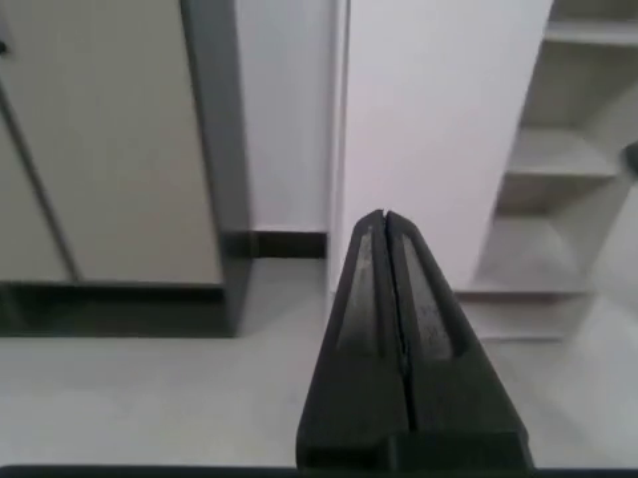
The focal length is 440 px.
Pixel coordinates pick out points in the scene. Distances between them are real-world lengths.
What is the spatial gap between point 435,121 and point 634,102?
413mm

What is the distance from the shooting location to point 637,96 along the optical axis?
738 mm

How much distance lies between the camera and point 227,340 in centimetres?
95.5

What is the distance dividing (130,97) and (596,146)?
2.883 ft

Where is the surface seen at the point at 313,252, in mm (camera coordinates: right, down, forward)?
(-18, 39, 1176)

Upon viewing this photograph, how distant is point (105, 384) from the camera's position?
0.875 m

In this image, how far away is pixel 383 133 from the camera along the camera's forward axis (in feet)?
2.204

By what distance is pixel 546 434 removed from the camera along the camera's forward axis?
0.801 meters

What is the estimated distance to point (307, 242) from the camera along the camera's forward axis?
115.4 cm

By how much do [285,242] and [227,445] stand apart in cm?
52.8

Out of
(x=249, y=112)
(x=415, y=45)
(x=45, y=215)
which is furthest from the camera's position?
(x=249, y=112)

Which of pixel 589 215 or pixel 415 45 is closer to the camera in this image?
pixel 415 45

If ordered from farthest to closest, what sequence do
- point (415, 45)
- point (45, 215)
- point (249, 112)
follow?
1. point (249, 112)
2. point (45, 215)
3. point (415, 45)

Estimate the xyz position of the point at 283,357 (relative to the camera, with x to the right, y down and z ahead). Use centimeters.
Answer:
(-7.7, 25.5, 92.2)

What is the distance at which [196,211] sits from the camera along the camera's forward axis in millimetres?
756

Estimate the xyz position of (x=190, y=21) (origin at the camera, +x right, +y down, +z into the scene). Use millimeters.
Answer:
(-173, -292, 588)

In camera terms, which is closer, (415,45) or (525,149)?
(415,45)

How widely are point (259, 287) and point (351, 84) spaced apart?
0.602 meters

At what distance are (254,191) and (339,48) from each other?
53.9 cm

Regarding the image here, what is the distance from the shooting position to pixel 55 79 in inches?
24.82

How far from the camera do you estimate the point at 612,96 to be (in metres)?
0.811

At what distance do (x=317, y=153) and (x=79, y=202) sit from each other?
49.9cm
